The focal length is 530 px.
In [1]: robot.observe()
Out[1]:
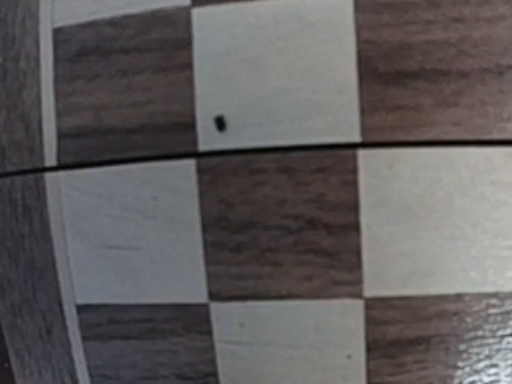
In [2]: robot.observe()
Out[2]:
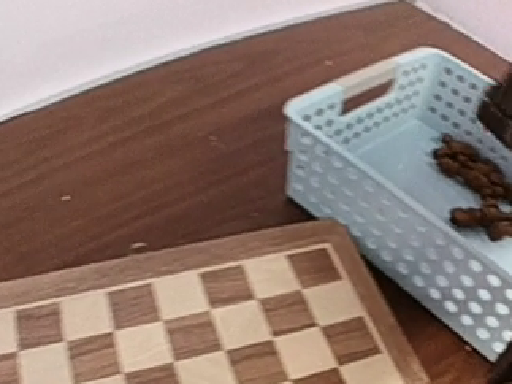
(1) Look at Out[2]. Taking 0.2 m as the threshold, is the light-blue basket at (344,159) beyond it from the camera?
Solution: yes
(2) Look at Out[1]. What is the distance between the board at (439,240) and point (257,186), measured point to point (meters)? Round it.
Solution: Roughly 0.04 m.
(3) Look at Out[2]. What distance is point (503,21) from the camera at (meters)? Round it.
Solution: About 0.73 m from the camera.
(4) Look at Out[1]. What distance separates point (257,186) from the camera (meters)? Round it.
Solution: Close to 0.10 m.
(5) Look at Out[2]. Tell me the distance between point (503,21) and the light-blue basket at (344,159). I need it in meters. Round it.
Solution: Close to 0.54 m.
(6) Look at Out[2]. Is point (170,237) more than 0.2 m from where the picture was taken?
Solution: yes
